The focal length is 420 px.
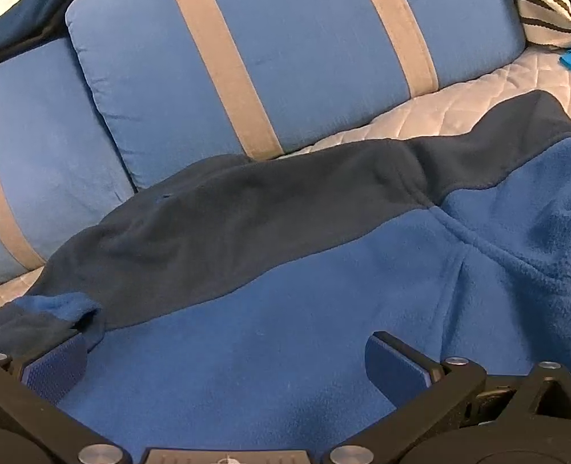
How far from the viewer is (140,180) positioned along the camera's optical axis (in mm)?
501

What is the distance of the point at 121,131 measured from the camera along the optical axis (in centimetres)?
48.1

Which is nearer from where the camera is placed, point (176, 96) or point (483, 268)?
point (483, 268)

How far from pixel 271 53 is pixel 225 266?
0.251 meters

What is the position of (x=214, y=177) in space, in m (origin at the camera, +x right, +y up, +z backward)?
(-0.066, 0.051, -0.401)

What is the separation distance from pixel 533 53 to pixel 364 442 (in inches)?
21.90

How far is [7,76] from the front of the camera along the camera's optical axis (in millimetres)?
472

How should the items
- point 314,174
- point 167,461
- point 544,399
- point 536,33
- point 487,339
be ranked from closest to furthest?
1. point 167,461
2. point 544,399
3. point 487,339
4. point 314,174
5. point 536,33

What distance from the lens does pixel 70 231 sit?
498mm

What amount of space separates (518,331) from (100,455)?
7.44 inches

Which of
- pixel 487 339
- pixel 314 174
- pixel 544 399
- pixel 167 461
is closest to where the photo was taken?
pixel 167 461

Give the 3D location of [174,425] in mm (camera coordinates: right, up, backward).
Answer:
(-64, -116, -236)

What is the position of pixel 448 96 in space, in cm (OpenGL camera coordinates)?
(18.6, 15.0, -44.8)

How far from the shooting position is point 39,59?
47.9 centimetres

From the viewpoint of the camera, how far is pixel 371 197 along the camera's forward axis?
0.332 meters

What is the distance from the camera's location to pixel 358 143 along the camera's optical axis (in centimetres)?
38.0

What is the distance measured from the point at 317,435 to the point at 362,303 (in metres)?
0.084

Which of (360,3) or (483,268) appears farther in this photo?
(360,3)

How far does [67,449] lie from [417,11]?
516mm

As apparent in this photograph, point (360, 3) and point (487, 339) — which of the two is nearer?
point (487, 339)

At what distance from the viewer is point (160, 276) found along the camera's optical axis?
0.356 meters

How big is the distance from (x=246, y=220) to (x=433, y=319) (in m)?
0.194

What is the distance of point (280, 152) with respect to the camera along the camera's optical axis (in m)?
0.483
